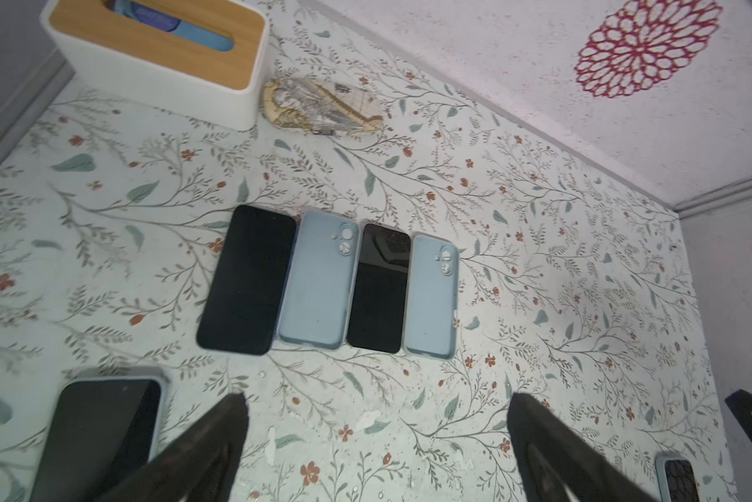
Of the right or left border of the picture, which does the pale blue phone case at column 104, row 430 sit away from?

right

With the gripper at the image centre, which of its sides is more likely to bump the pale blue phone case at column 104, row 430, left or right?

left

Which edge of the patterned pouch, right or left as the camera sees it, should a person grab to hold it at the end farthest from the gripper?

left

